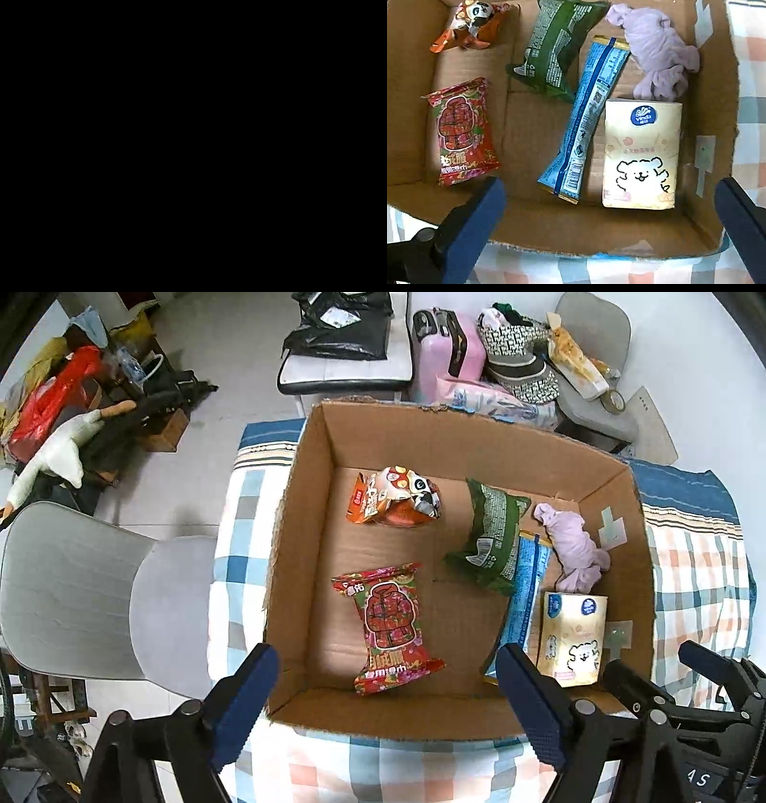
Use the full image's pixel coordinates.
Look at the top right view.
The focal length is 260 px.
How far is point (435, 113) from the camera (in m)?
0.24
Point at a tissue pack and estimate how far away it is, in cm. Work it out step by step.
Location: (643, 154)
Edges: (604, 152), (678, 157)
Size in pixels = √((678 - 604)² + (157 - 152)²) = 74 px
Real size ≈ 6.1 cm
Depth = focal length × real size / size in pixels = 260 × 6.1 / 74 = 21.4 cm
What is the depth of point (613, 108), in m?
0.21
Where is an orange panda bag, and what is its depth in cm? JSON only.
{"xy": [472, 25], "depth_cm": 23.1}
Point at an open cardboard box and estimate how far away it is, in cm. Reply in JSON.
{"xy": [720, 56], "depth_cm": 18.4}
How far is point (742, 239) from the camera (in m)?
0.08
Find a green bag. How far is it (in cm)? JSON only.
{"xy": [556, 43], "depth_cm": 23.0}
